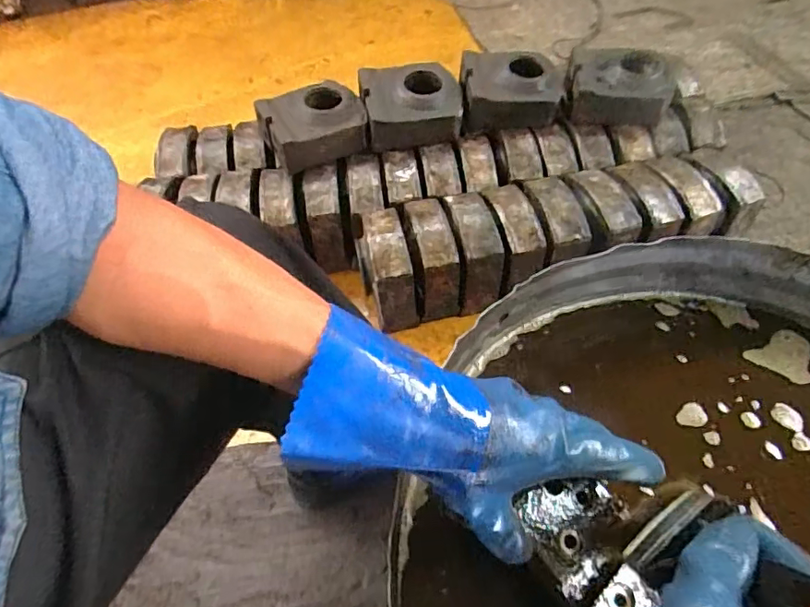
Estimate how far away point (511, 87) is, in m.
1.02
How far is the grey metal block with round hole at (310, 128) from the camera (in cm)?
103.5
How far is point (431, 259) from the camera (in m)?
0.94
